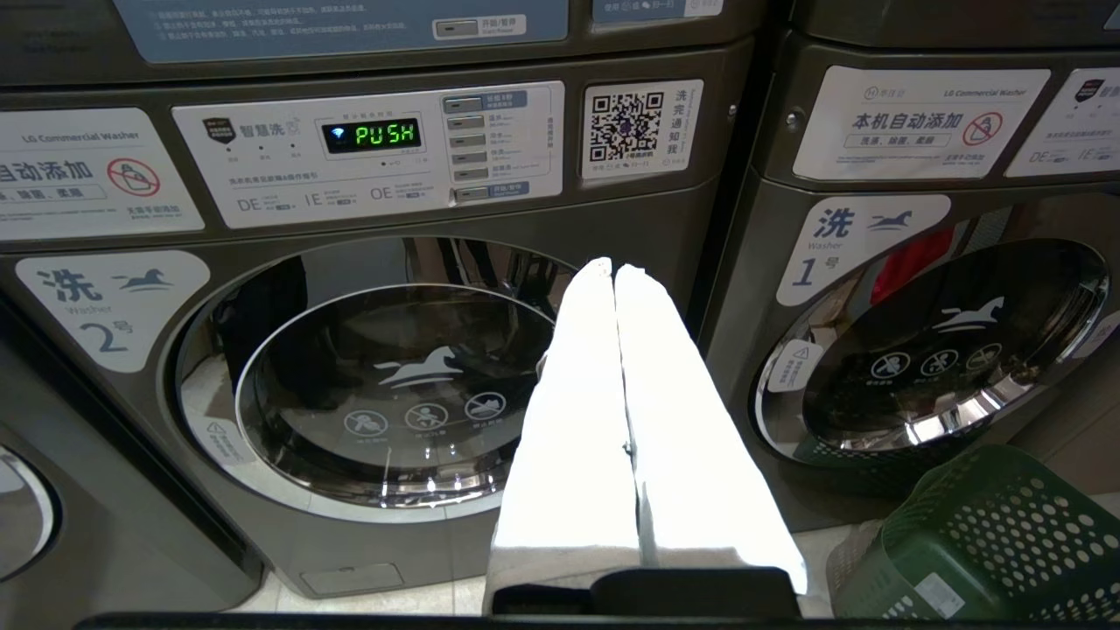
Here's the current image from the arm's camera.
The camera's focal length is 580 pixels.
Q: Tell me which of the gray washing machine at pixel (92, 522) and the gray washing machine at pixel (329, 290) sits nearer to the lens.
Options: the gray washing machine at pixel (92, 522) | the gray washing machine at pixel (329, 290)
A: the gray washing machine at pixel (329, 290)
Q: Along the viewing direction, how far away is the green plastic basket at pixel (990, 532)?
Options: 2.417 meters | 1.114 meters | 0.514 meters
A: 1.114 meters
